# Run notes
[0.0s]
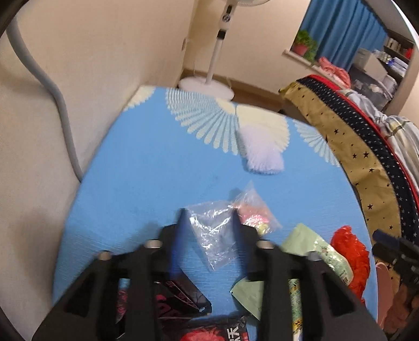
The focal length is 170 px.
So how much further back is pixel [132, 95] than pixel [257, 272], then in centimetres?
20.6 centimetres
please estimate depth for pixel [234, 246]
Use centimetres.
15.2 centimetres
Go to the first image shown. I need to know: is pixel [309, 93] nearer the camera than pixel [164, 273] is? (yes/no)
no
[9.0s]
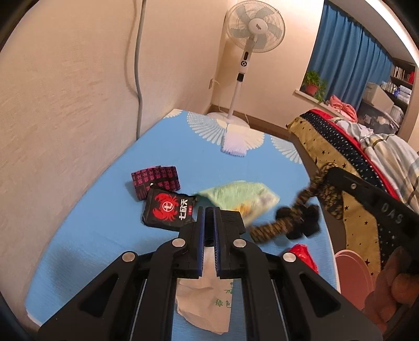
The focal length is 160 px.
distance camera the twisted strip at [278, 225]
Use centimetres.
20.7 centimetres
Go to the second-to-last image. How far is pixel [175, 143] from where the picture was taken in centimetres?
21.8 centimetres
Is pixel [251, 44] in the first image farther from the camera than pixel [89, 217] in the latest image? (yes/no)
yes
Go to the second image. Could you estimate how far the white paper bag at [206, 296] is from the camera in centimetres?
14.2 centimetres
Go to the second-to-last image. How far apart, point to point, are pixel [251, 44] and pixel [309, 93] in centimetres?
63.9 centimetres
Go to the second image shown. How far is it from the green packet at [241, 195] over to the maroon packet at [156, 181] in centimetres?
14.0 centimetres
